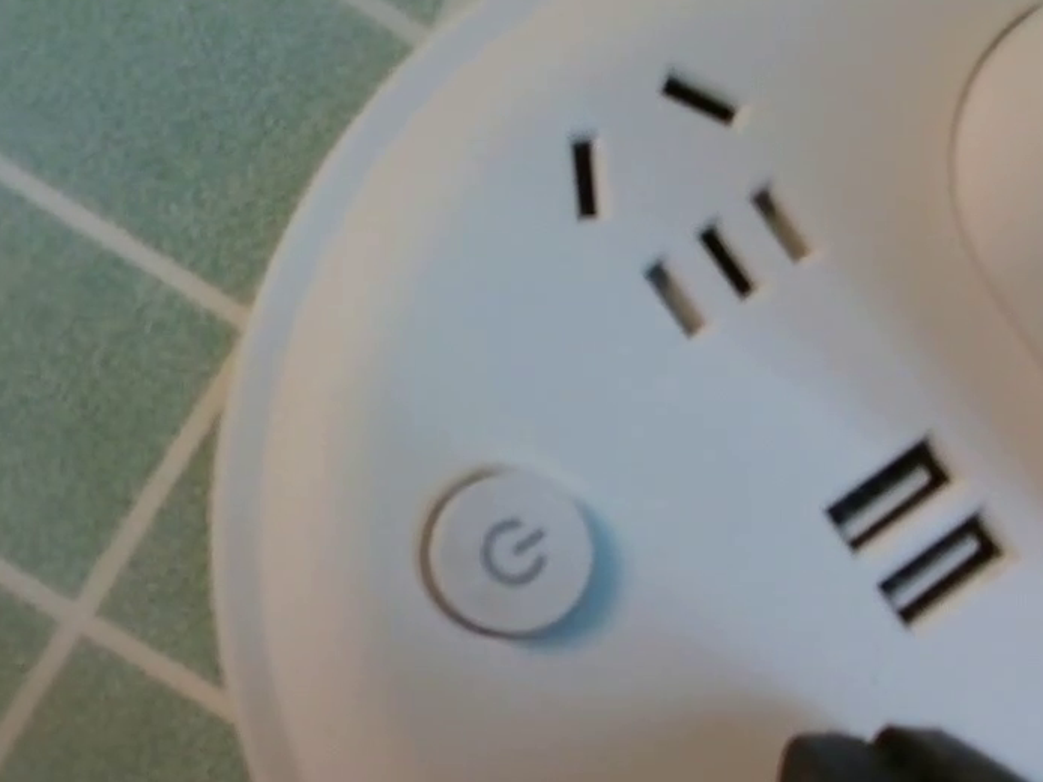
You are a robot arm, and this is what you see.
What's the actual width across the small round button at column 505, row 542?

From the image, the width of the small round button at column 505, row 542 is estimated at 0.6 inches.

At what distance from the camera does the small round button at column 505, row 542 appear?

The camera sees the small round button at column 505, row 542 at a depth of 4.9 inches.

